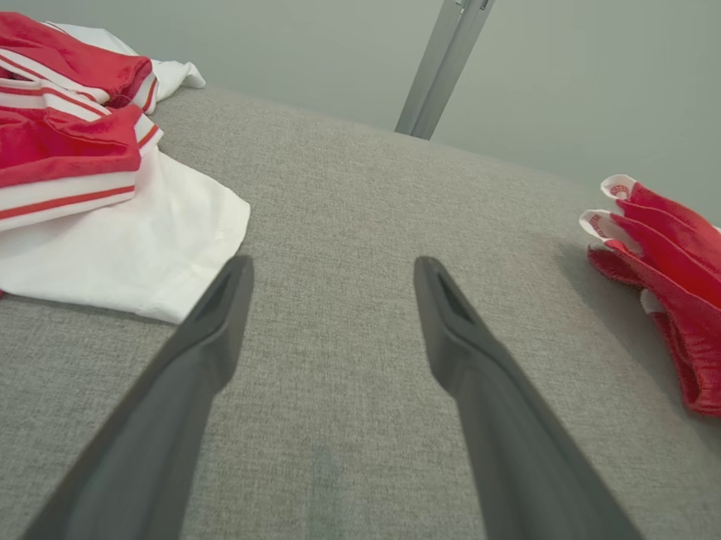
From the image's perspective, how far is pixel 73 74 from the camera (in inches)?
9.01

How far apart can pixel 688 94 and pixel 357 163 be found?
0.745 metres

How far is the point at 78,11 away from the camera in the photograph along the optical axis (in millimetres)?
543

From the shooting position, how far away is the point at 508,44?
651mm

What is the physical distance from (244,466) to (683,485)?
0.203 m

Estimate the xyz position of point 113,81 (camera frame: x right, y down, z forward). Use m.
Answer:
(-0.165, -0.127, 0.247)

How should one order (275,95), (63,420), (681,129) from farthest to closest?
(681,129) → (275,95) → (63,420)

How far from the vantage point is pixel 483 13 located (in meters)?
0.616

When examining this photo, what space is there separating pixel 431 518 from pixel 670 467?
0.131 metres

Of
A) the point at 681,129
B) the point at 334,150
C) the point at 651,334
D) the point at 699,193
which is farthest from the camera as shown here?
the point at 699,193

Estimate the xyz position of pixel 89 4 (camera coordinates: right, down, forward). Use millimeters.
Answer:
(-406, -402, 539)

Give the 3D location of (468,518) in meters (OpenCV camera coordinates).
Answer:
(0.041, 0.095, 0.161)

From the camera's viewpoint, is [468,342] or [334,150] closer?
[468,342]

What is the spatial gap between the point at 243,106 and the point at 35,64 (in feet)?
0.555

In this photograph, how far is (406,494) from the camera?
159 millimetres

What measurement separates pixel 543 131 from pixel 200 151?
688 millimetres

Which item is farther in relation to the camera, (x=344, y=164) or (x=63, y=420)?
(x=344, y=164)

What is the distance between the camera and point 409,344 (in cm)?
20.5

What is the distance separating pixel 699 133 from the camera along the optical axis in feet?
2.574

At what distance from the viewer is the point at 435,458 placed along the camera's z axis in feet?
0.563

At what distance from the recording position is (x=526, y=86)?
70.1 centimetres

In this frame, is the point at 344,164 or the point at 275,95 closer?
the point at 344,164
